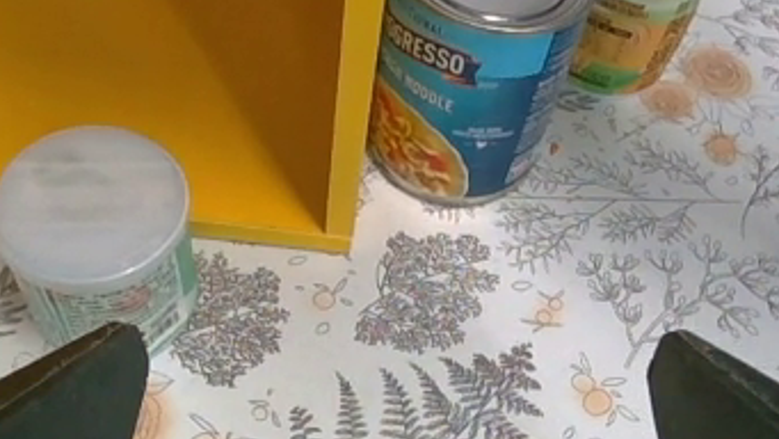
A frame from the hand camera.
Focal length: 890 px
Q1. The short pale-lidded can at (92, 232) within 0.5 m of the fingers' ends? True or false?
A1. True.

